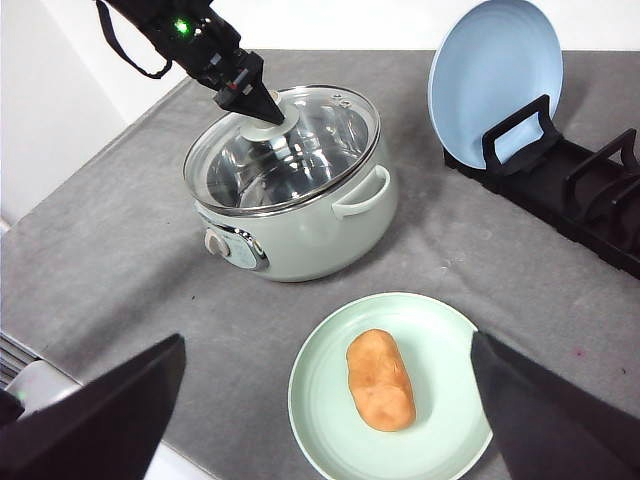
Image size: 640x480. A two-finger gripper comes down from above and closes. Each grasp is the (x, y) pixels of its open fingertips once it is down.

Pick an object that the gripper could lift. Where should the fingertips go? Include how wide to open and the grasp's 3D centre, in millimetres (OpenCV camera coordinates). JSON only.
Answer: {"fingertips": [[341, 393], [419, 373]], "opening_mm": 76, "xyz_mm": [49, 138, 430]}

